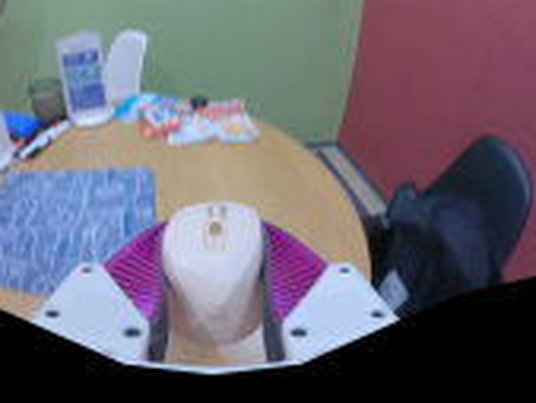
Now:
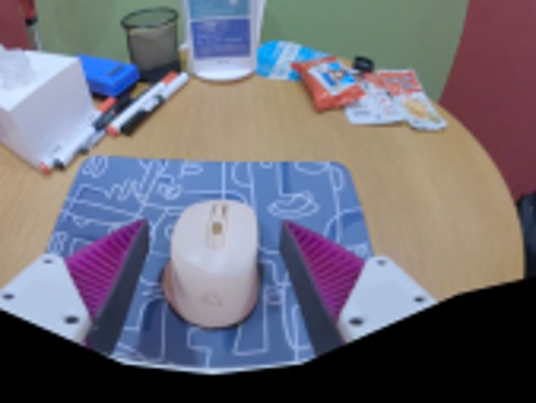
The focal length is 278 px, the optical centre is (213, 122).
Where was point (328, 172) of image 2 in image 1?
[136, 172]
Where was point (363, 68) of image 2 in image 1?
[197, 104]
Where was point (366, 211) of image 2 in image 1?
[158, 193]
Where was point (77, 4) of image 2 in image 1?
[7, 68]
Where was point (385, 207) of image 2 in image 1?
[174, 191]
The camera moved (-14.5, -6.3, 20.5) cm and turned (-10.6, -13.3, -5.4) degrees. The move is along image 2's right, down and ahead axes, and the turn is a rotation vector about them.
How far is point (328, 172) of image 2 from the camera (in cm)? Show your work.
In image 1: (136, 172)
Lens distortion: too large to triangulate
Depth ~ 27.6 cm
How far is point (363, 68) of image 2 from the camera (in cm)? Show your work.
In image 1: (197, 104)
Lens distortion: too large to triangulate
Depth ~ 44.1 cm
